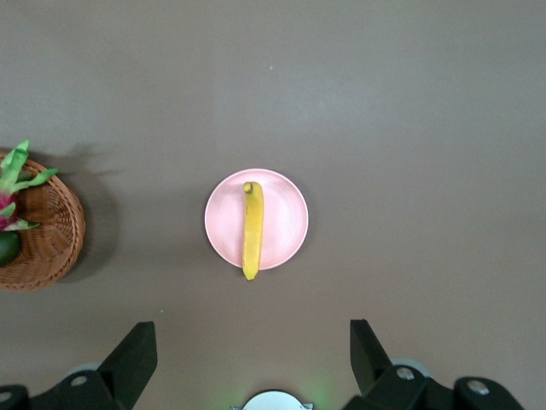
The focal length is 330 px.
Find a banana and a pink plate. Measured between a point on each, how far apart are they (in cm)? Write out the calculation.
Banana: at (252, 188), depth ≈ 57.9 cm
Pink plate: at (285, 208), depth ≈ 64.3 cm
Gap across the image ≈ 6.9 cm
Depth gap = 64.3 - 57.9 = 6.4 cm
Total distance = √(gap across the image² + depth gap²) = √(6.9² + 6.4²) = 9.4 cm
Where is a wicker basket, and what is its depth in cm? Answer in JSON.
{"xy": [52, 245], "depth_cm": 62.5}
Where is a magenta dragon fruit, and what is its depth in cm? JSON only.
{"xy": [14, 179], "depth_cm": 52.9}
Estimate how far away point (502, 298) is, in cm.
70.8
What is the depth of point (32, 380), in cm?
69.7
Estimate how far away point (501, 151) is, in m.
0.648
